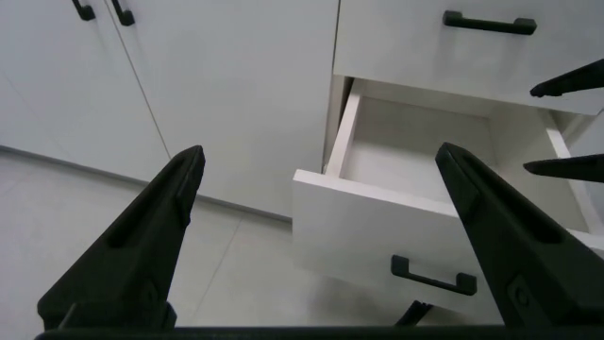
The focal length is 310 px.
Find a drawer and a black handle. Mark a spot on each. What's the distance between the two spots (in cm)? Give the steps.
Drawer: pixel (397, 46), depth ≈ 43.4 cm
Black handle: pixel (523, 27), depth ≈ 36.4 cm
Offset in the image plane ≈ 12.8 cm
Depth offset = 43.4 − 36.4 = 7.0 cm
Straight-line distance = √(offset in the image plane² + depth offset²) = √(12.8² + 7.0²) = 14.6 cm
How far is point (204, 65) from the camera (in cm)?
53.5
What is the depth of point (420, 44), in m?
0.424
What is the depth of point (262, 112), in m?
0.572
